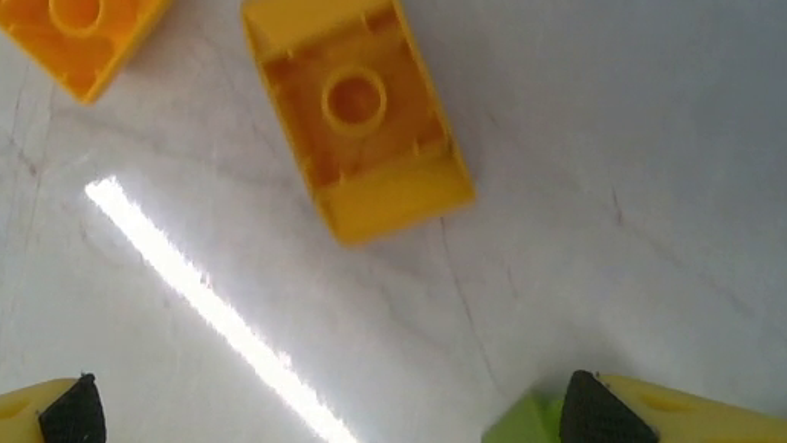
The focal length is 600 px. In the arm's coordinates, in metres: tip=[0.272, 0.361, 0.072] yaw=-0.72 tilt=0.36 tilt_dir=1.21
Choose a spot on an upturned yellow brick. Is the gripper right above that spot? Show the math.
Upturned yellow brick: pixel (356, 92)
Going straight down, the gripper lands at: (360, 294)
Error right in the image ≈ 0.001 m
Error up in the image ≈ 0.049 m
Image right, in the arm's axes = (cos(yaw), sin(yaw)) = (cos(-0.72), sin(-0.72)) = (0.752, -0.659)
Image up, in the arm's axes = (-sin(yaw), cos(yaw)) = (0.659, 0.752)
Move = error right × image right + error up × image up = 0.001 × (0.752, -0.659) + 0.049 × (0.659, 0.752) = (0.033, 0.036) m
New position = tip + move = (0.272, 0.361) + (0.033, 0.036) = (0.305, 0.397) m
Length of the move = √(0.033² + 0.036²) = 0.049 m
Lined up (within 0.02 m)? 0.049 ≥ 0.02, so no
